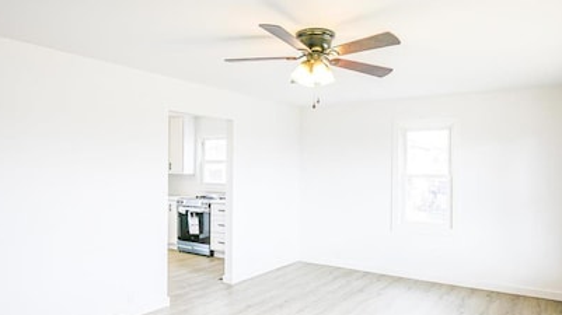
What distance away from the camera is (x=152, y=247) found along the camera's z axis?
14.3 feet

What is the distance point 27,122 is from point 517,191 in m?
5.08

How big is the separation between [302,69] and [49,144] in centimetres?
217

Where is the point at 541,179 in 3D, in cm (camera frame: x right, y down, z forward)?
(295, 26, 497)

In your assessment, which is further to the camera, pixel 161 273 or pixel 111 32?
pixel 161 273

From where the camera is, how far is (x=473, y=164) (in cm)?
537

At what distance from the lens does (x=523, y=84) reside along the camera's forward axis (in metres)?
4.85

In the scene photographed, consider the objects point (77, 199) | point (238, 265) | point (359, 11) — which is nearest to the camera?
point (359, 11)

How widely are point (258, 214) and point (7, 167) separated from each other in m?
3.25

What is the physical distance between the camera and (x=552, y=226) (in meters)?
4.90

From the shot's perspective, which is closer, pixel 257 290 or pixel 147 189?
pixel 147 189

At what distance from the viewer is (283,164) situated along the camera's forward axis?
252 inches

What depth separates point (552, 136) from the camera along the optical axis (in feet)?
16.2

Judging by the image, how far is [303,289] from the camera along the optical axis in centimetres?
521

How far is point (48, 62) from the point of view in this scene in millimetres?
3505

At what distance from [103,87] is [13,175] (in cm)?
109

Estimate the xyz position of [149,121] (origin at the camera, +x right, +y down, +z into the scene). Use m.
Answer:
(-1.32, -0.36, 4.34)

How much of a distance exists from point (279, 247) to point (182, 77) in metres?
2.93

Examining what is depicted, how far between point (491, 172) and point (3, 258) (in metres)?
5.07

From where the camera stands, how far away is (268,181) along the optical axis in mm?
6071

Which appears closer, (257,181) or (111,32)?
(111,32)

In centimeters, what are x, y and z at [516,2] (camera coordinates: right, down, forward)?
(132, -87, 250)

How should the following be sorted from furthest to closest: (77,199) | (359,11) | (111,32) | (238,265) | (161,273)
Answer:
1. (238,265)
2. (161,273)
3. (77,199)
4. (111,32)
5. (359,11)
